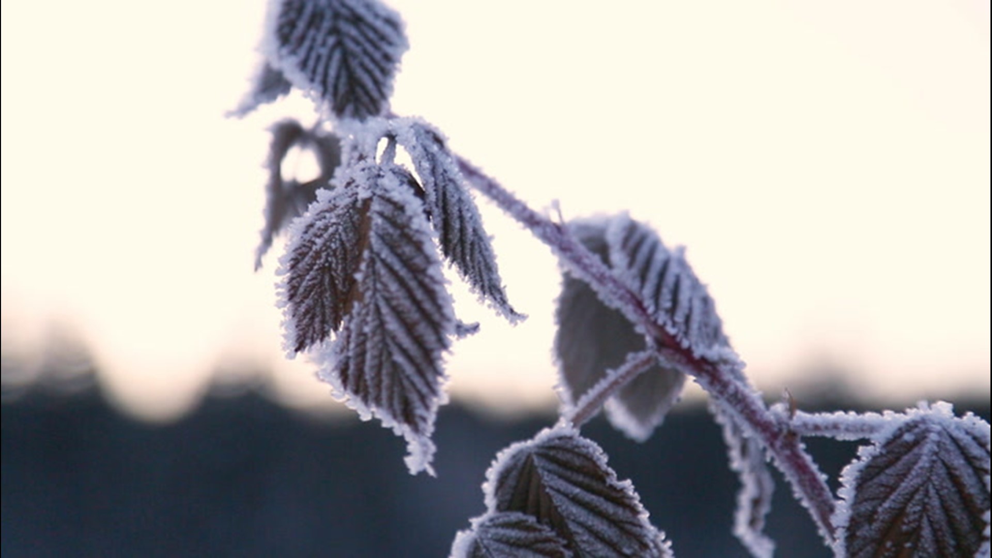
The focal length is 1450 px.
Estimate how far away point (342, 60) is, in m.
0.30
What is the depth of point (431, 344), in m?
0.24
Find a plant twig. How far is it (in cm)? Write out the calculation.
Pixel: (676, 354)
Endpoints: (459, 160), (833, 502)
Size in pixels = sqrt((833 - 459)^2 + (502 - 160)^2) = 507 px
True size ≈ 10.6 cm
Depth = focal length * true size / size in pixels = 1450 * 10.6 / 507 = 30.3 cm
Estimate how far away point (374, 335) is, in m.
0.24
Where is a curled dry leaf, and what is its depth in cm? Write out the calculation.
Pixel: (509, 538)
Endpoints: (455, 537), (563, 541)
Size in pixels = sqrt((563 - 455)^2 + (541 - 537)^2) = 108 px
True size ≈ 2.1 cm
Depth = focal length * true size / size in pixels = 1450 * 2.1 / 108 = 28.2 cm
